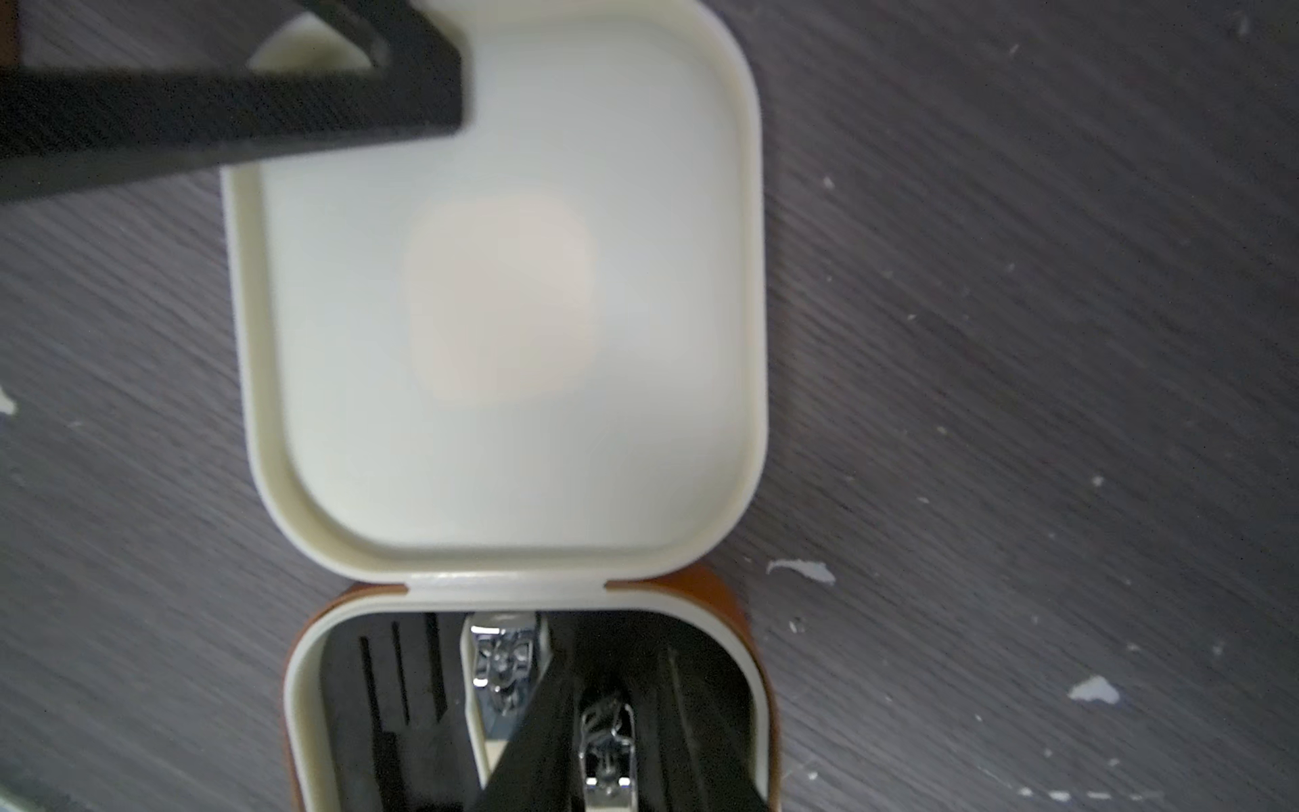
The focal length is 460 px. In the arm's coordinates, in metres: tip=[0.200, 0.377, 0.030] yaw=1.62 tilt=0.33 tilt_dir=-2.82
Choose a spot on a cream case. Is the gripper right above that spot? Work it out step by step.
Cream case: at (503, 331)
Spot straight below the gripper: (643, 619)
Offset right in the picture ~ -0.029 m
Offset up in the picture ~ 0.064 m
Picture right, in the arm's axes = (cos(yaw), sin(yaw)) = (cos(1.62), sin(1.62)) = (-0.049, 0.999)
Picture up, in the arm's axes = (-sin(yaw), cos(yaw)) = (-0.999, -0.049)
Move = offset right * picture right + offset up * picture up = -0.029 * (-0.049, 0.999) + 0.064 * (-0.999, -0.049) = (-0.063, -0.032) m
New position = tip + move = (0.200, 0.377) + (-0.063, -0.032) = (0.137, 0.345) m
Length of the move = sqrt((-0.063)**2 + (-0.032)**2) = 0.071 m
Lined up (within 0.02 m)? 0.071 >= 0.02, so no
